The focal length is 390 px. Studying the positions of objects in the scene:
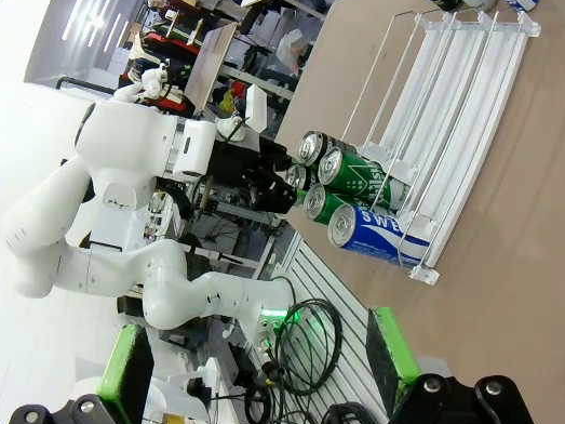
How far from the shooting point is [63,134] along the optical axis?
369.7cm

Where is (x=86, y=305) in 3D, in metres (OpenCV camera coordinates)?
(-1.783, 0.845, 3.211)

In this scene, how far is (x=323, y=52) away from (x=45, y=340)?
9.359 feet

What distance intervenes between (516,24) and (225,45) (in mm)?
2350

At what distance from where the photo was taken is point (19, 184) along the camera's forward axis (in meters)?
3.52

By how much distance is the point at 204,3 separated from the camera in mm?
3628

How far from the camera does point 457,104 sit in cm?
50.7

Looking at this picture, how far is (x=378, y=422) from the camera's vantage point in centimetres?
66.1

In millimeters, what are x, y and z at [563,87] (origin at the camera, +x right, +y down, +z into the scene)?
(331, -149, 362)

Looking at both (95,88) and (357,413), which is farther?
(95,88)

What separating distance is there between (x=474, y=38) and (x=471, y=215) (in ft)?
0.89

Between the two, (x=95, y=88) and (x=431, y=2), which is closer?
(x=431, y=2)

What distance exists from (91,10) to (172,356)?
428.6cm

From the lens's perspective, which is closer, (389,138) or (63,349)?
(389,138)

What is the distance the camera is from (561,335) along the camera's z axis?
0.31 m

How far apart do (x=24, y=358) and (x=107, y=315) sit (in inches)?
41.28

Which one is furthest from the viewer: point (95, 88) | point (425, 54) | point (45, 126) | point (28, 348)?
point (95, 88)

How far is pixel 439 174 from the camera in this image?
0.51m

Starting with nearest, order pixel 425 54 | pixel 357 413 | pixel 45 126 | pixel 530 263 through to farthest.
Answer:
pixel 530 263 < pixel 425 54 < pixel 357 413 < pixel 45 126

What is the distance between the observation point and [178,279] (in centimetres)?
88.6

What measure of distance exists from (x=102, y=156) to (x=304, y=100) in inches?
24.99

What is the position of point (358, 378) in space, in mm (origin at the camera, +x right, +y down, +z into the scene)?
(158, 342, 755)

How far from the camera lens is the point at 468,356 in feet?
1.32
